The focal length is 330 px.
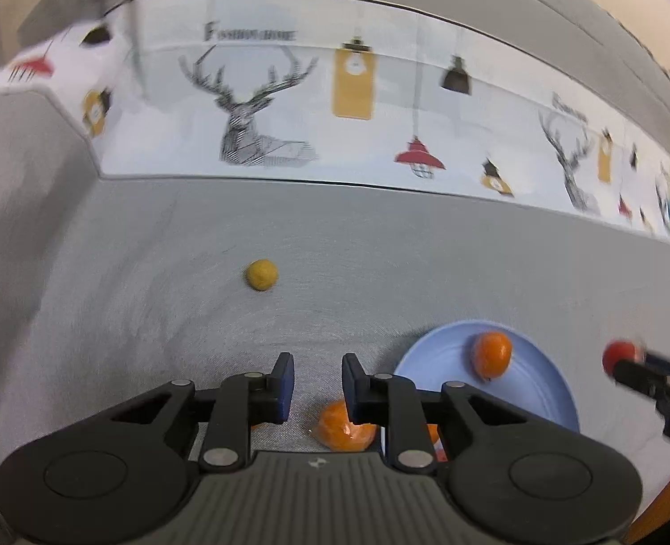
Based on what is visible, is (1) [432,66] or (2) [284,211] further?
(1) [432,66]

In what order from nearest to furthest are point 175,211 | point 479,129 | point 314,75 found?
point 175,211
point 314,75
point 479,129

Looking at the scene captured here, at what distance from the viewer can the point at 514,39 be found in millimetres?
412

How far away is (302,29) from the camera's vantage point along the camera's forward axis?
1.246 ft

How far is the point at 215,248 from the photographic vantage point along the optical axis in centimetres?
30.0

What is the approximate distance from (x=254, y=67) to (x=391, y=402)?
467 mm

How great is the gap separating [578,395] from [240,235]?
0.395m

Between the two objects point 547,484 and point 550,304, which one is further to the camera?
point 550,304

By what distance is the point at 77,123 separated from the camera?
247 millimetres

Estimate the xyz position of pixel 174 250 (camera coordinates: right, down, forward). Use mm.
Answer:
(-152, -22, 288)

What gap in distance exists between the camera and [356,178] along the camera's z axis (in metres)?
0.411

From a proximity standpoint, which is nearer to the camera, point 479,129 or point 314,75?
point 314,75

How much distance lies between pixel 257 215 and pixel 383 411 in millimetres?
277

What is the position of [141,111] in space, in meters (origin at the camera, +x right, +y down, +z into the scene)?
(-0.275, -0.235, 0.378)

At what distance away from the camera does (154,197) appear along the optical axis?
0.322 m

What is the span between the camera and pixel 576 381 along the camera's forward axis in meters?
0.277

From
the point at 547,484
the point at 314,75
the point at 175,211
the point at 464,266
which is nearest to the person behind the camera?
the point at 547,484

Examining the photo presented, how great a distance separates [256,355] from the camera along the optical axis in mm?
246

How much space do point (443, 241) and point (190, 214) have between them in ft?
0.922

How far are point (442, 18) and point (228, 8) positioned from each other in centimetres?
32.3

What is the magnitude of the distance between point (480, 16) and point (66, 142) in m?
0.609

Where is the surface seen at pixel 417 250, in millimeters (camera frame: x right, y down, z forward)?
(89, -24, 352)

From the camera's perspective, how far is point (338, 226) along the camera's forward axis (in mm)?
352
